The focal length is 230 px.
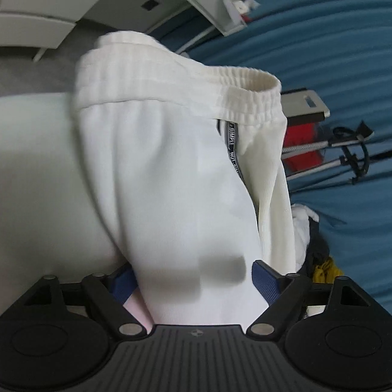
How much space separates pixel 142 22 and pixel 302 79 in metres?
1.133

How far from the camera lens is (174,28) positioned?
129.7 cm

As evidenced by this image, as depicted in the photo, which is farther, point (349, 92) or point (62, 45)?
point (349, 92)

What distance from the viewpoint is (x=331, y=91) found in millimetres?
1075

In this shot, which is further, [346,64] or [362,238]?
[362,238]

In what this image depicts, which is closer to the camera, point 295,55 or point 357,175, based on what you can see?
point 357,175

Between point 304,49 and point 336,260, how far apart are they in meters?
1.390

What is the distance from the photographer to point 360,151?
1.076 m

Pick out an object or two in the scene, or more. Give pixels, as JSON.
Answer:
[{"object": "blue curtain", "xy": [376, 60]}, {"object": "white trousers", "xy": [183, 168]}, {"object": "elastic waistband", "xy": [225, 88]}]

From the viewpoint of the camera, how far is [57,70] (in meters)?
0.853

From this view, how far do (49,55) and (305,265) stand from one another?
1715mm

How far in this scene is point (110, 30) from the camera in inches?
48.74

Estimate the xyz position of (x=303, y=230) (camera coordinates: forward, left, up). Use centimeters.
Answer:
(105.7, -54.4, -16.8)

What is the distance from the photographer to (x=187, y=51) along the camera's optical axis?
4.447 ft

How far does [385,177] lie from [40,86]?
1.921 metres

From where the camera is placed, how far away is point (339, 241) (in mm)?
1260

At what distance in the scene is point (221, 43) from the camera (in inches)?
49.63

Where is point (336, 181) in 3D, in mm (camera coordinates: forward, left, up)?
(1190, -853, 99)
